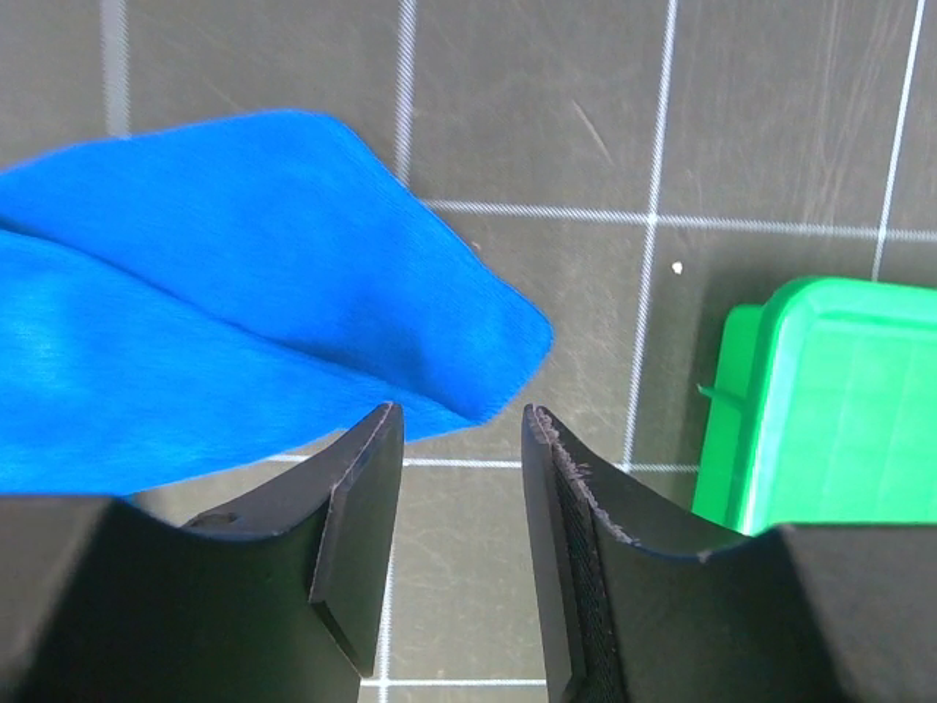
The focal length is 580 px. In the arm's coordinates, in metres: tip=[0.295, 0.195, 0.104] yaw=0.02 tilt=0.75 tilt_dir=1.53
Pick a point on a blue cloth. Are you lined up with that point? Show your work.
Blue cloth: at (223, 286)
Where the gripper would land if it went straight down: (452, 368)
Gap right in the image ≈ -0.090 m
Gap up in the image ≈ 0.034 m
Image right, in the arm's axes = (cos(yaw), sin(yaw)) = (cos(0.02), sin(0.02)) = (1.000, 0.020)
Image up, in the arm's axes = (-sin(yaw), cos(yaw)) = (-0.020, 1.000)
Move = gap right × image right + gap up × image up = -0.090 × (1.000, 0.020) + 0.034 × (-0.020, 1.000) = (-0.091, 0.032) m
New position = tip + move = (0.295, 0.195) + (-0.091, 0.032) = (0.204, 0.227) m
Distance to move = √((-0.091)² + 0.032²) = 0.096 m
Lined up (within 0.02 m)? 0.096 ≥ 0.02, so no
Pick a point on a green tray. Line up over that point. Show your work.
Green tray: at (822, 431)
Where the gripper would land if it went straight down: (452, 368)
Gap right in the image ≈ 0.167 m
Gap up in the image ≈ -0.030 m
Image right, in the arm's axes = (cos(yaw), sin(yaw)) = (cos(0.02), sin(0.02)) = (1.000, 0.020)
Image up, in the arm's axes = (-sin(yaw), cos(yaw)) = (-0.020, 1.000)
Move = gap right × image right + gap up × image up = 0.167 × (1.000, 0.020) + (-0.030) × (-0.020, 1.000) = (0.168, -0.027) m
New position = tip + move = (0.295, 0.195) + (0.168, -0.027) = (0.463, 0.168) m
Distance to move = √(0.168² + (-0.027)²) = 0.170 m
Lined up already (within 0.02 m)? 0.170 ≥ 0.02, so no
